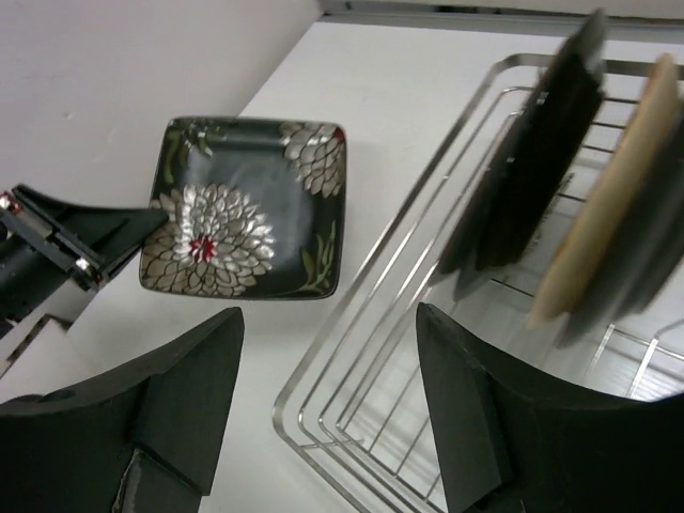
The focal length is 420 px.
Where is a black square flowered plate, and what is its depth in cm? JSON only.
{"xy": [248, 189], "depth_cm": 39.4}
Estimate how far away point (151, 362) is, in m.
0.09
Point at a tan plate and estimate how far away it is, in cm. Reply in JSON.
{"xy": [578, 257], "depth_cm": 21.7}
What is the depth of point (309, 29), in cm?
77.7
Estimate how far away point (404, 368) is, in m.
0.41
